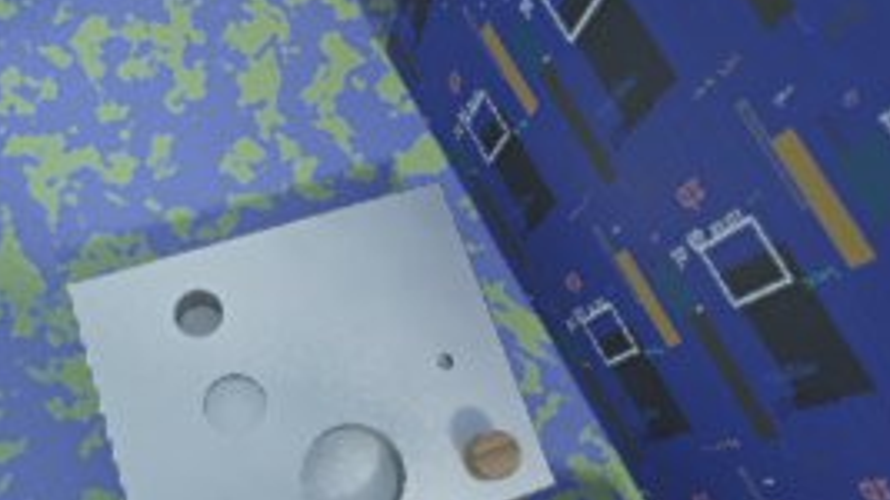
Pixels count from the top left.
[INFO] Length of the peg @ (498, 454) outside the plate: 1.2 cm
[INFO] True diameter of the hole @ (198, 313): 1.2 cm
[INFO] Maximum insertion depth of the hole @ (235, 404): 0.6 cm
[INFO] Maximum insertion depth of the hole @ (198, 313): 1.8 cm
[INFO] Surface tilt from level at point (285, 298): 0 degrees
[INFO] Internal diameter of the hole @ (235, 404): 1.5 cm
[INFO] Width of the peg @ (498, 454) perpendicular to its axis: 1.1 cm
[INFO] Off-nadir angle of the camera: 22 degrees
